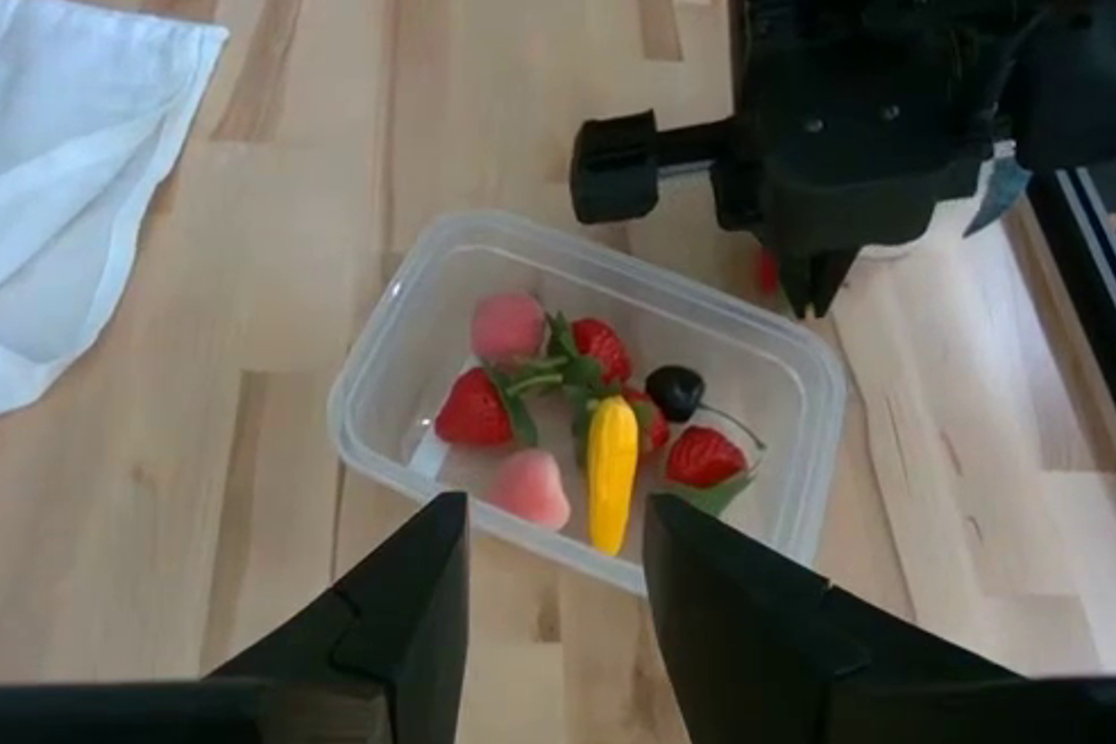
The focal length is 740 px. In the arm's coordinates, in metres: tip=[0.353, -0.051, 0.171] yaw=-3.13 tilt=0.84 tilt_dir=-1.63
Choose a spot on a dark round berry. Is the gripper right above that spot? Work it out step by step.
Dark round berry: pixel (677, 391)
Where the gripper would land: (494, 678)
Error right in the image ≈ 0.073 m
Error up in the image ≈ 0.111 m
Image right, in the arm's axes = (cos(yaw), sin(yaw)) = (cos(-3.13), sin(-3.13)) = (-1.000, -0.012)
Image up, in the arm's axes = (-sin(yaw), cos(yaw)) = (0.012, -1.000)
Move = error right × image right + error up × image up = 0.073 × (-1.000, -0.012) + 0.111 × (0.012, -1.000) = (-0.072, -0.112) m
Target = tip + move = (0.353, -0.051) + (-0.072, -0.112) = (0.281, -0.163) m
Distance to move = √((-0.072)² + (-0.112)²) = 0.133 m
Lined up (within 0.02 m)? 0.133 ≥ 0.02, so no
